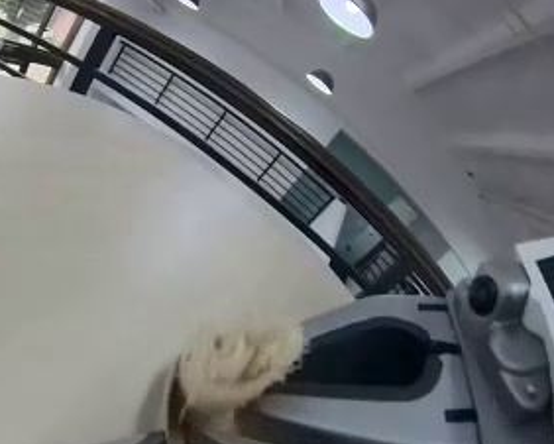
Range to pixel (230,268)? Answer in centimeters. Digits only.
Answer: 35.9
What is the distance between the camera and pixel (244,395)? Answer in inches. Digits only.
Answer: 4.5
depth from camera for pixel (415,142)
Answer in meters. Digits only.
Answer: 6.252
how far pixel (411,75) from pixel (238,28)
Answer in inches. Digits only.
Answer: 130.5
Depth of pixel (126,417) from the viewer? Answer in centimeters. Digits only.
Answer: 11.7
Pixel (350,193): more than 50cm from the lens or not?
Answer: yep
